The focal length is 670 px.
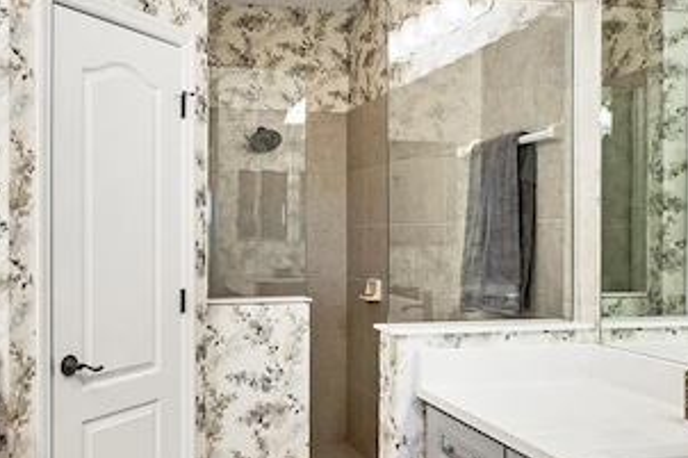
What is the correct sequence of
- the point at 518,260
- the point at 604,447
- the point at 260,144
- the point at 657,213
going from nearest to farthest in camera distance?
1. the point at 604,447
2. the point at 657,213
3. the point at 518,260
4. the point at 260,144

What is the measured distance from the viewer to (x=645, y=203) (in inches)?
78.8

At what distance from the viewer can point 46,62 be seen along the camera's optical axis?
1933 mm

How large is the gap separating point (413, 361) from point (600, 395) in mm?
492

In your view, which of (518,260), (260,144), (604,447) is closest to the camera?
(604,447)

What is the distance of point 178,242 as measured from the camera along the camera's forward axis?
2523 mm

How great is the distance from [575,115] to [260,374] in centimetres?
159

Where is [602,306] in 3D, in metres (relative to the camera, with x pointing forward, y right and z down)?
(2.11, 0.74, 0.23)

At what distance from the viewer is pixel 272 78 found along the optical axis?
119 inches

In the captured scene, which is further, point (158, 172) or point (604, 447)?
point (158, 172)

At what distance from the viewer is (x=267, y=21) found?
439 centimetres

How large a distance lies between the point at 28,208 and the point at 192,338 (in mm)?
907

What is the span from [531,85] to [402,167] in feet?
1.72

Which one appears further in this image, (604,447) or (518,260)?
(518,260)

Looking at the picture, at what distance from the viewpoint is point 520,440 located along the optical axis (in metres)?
1.53

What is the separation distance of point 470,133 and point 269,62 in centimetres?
237

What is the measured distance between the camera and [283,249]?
3056mm

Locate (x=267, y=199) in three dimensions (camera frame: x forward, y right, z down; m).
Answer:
(3.03, -0.36, -0.14)

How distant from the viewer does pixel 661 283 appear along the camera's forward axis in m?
1.96

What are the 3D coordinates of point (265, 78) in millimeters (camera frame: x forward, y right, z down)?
(3019, -366, -681)

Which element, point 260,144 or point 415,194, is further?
point 260,144

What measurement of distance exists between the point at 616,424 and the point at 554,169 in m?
0.90

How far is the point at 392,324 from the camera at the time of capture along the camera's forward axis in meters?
2.11
